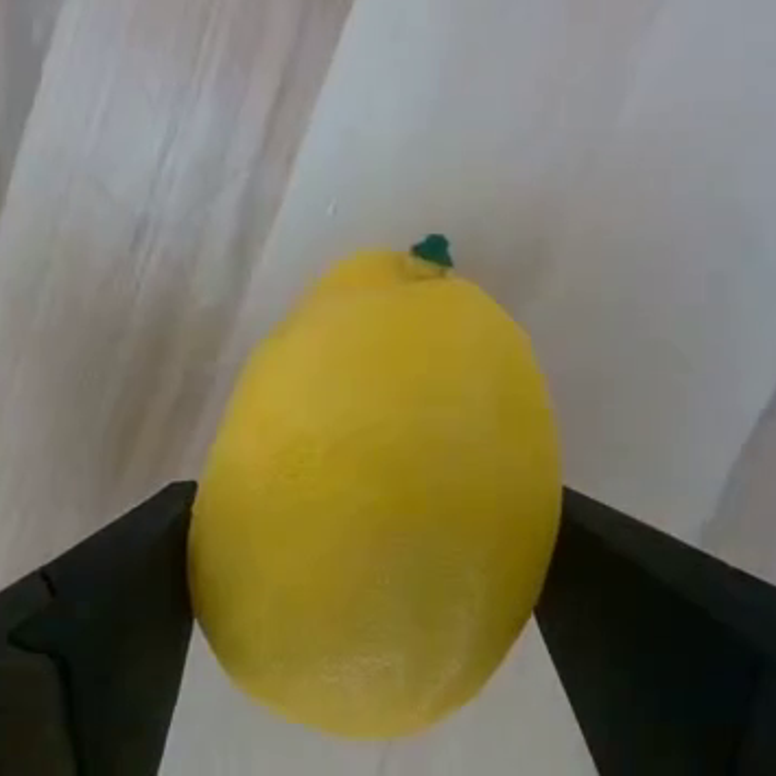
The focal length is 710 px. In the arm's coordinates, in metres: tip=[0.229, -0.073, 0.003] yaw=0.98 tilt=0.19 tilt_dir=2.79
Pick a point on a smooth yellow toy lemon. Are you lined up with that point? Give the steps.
Smooth yellow toy lemon: pixel (377, 525)
Going straight down, the gripper lands at: (358, 513)
Offset right in the image ≈ 0.001 m
Offset up in the image ≈ 0.009 m
Image right, in the arm's axes = (cos(yaw), sin(yaw)) = (cos(0.98), sin(0.98)) = (0.557, 0.830)
Image up, in the arm's axes = (-sin(yaw), cos(yaw)) = (-0.830, 0.557)
Move = offset right × image right + offset up × image up = 0.001 × (0.557, 0.830) + 0.009 × (-0.830, 0.557) = (-0.007, 0.006) m
Target = tip + move = (0.229, -0.073) + (-0.007, 0.006) = (0.222, -0.067) m
Length of the move = √((-0.007)² + 0.006²) = 0.009 m
Lined up (within 0.02 m)? 0.009 < 0.02, so yes
